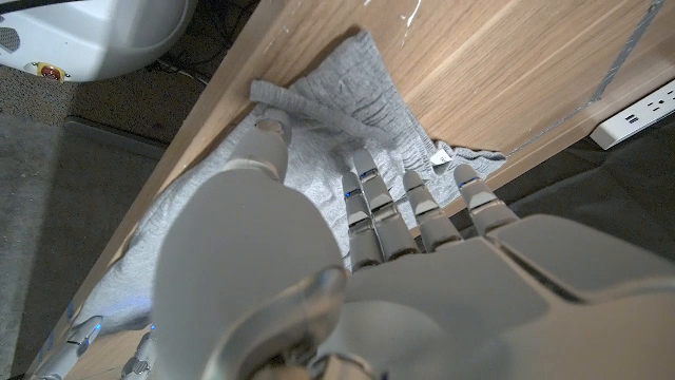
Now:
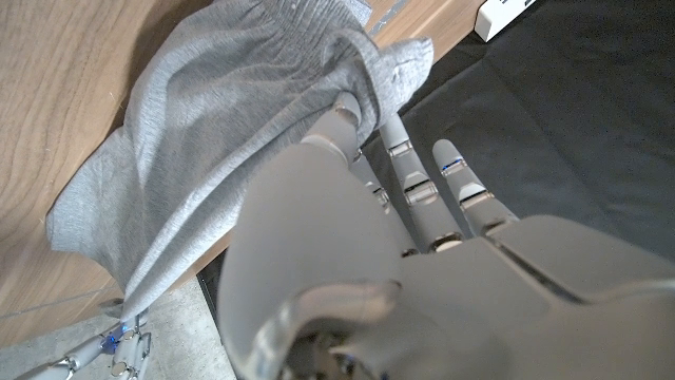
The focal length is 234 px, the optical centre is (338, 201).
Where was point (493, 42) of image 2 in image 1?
[614, 150]
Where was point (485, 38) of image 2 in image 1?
[604, 146]
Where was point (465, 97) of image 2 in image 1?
[579, 202]
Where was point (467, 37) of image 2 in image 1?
[582, 142]
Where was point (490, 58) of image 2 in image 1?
[611, 166]
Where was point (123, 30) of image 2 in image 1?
hidden
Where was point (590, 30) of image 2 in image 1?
out of view
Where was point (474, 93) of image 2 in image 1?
[590, 199]
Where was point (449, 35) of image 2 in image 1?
[562, 145]
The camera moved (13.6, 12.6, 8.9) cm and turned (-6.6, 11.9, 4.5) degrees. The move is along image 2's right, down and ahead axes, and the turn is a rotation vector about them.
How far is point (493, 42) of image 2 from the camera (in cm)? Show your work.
Same point in image 1: (614, 150)
Lens distortion: small, but non-square pixels can throw off triangulation
Depth by eye ≈ 56.7 cm
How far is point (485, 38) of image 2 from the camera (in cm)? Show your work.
Same point in image 1: (604, 146)
Lens distortion: small, but non-square pixels can throw off triangulation
Depth by eye ≈ 55.7 cm
